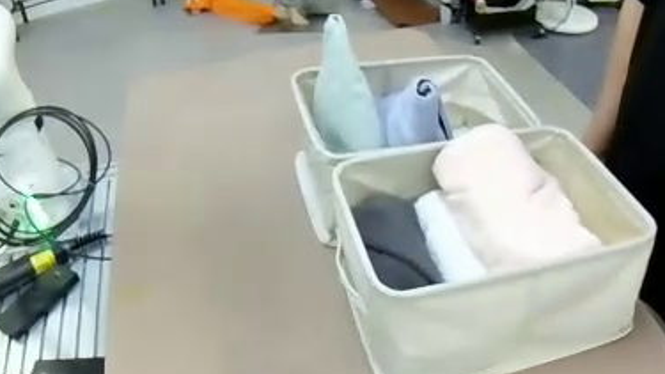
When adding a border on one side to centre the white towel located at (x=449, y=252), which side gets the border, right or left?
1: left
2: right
2
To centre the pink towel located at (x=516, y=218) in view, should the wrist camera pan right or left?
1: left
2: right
2
